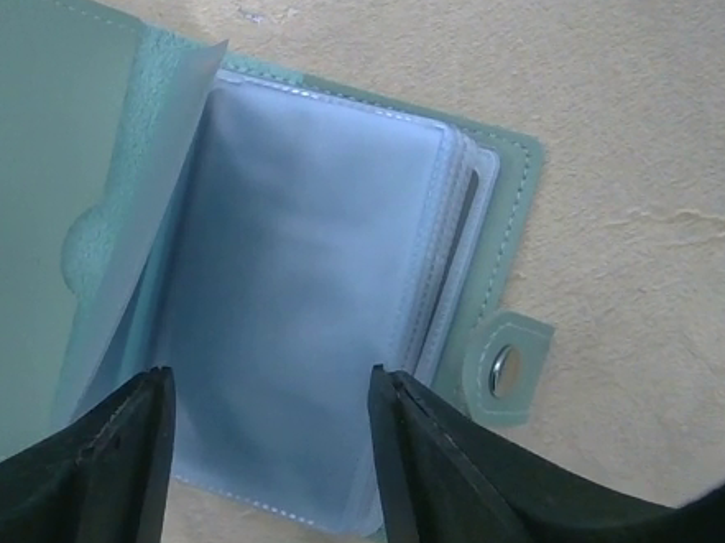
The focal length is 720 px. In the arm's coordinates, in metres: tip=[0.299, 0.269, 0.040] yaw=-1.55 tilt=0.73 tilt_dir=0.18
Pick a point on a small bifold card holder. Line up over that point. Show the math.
Small bifold card holder: at (252, 280)
Spot straight below the gripper: (277, 389)
Offset right in the image ≈ -0.005 m
Offset up in the image ≈ 0.024 m
Image right, in the arm's axes = (cos(yaw), sin(yaw)) = (cos(-1.55), sin(-1.55)) = (0.021, -1.000)
Image up, in the arm's axes = (-sin(yaw), cos(yaw)) = (1.000, 0.021)
Move = offset right × image right + offset up × image up = -0.005 × (0.021, -1.000) + 0.024 × (1.000, 0.021) = (0.024, 0.006) m
Target = tip + move = (0.299, 0.269) + (0.024, 0.006) = (0.323, 0.275) m
Length of the move = √(0.024² + 0.006²) = 0.025 m
Already lined up (within 0.02 m)? 0.025 ≥ 0.02, so no
